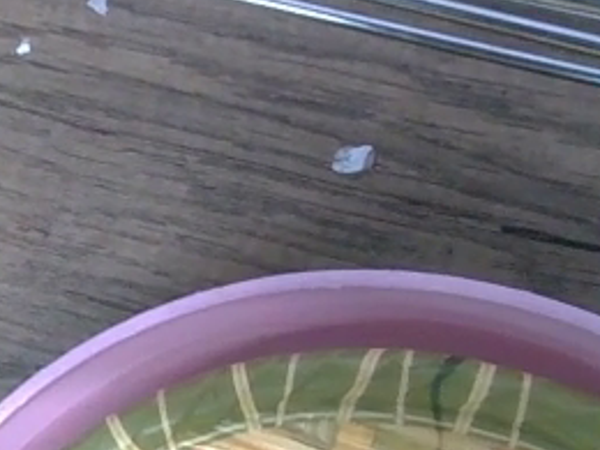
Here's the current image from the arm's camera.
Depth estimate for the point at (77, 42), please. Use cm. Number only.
22.8

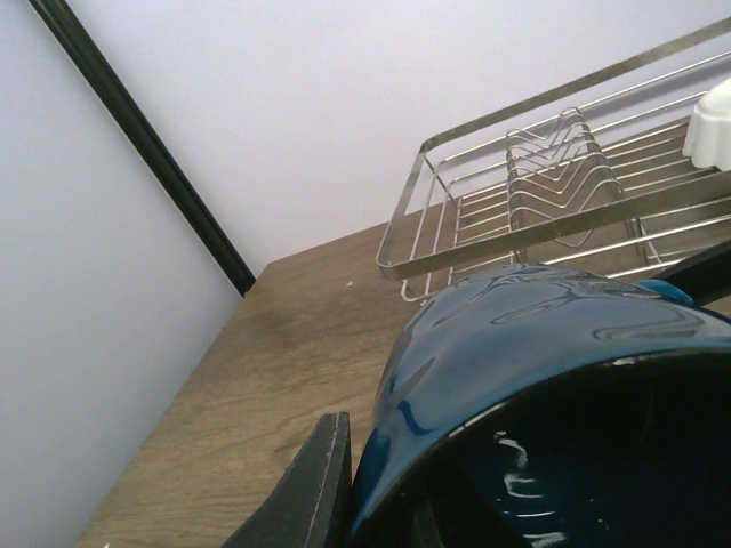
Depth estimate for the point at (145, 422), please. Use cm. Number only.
58.1

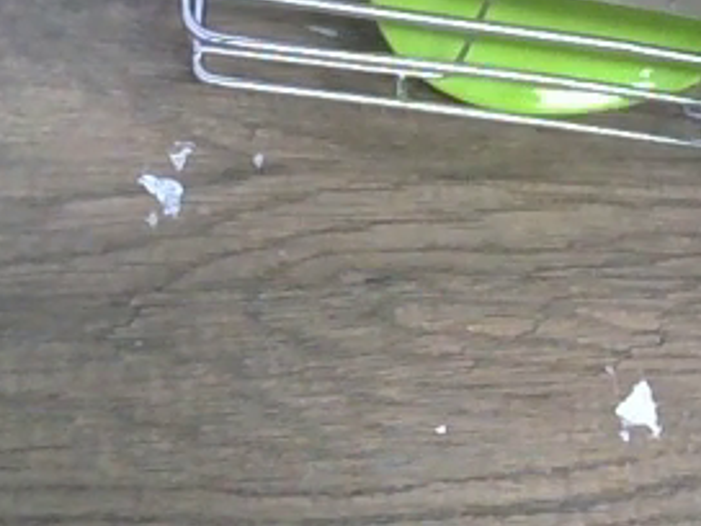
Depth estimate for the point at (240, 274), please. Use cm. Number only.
30.8

